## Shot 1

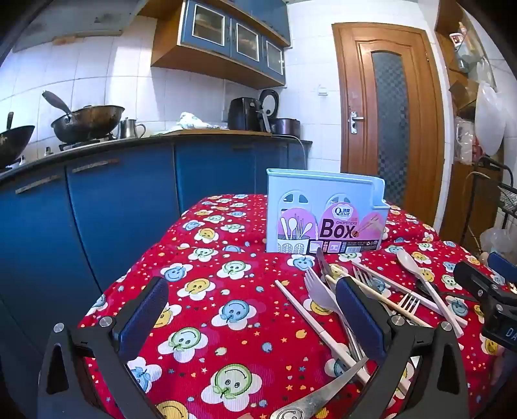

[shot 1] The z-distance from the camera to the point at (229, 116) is 1245 mm.
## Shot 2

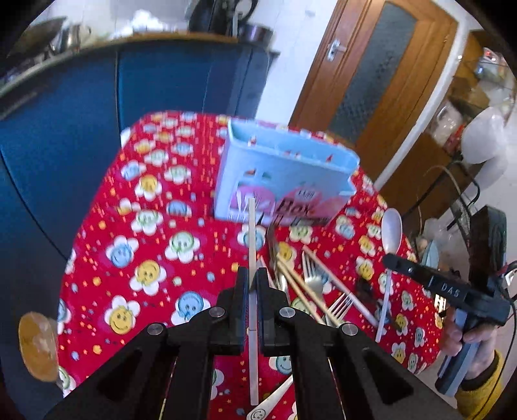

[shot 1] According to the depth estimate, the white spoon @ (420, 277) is 171 mm from the camera.
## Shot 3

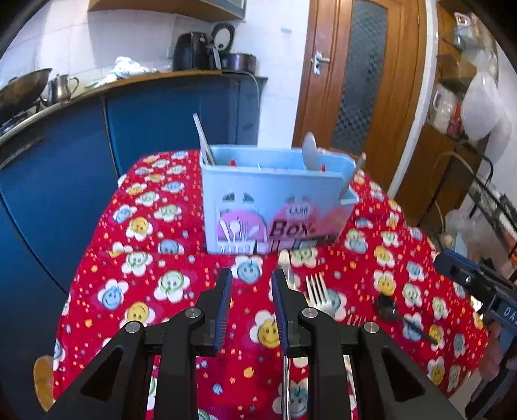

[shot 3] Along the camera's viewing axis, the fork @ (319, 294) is 199 mm out.
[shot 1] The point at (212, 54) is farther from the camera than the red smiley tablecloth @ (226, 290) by 617 mm.
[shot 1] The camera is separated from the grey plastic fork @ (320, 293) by 175 mm.
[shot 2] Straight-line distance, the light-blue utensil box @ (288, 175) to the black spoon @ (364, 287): 184 mm.
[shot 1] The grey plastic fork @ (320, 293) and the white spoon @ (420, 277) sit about 138 mm from each other.
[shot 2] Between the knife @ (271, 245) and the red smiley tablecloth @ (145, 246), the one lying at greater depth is the knife.
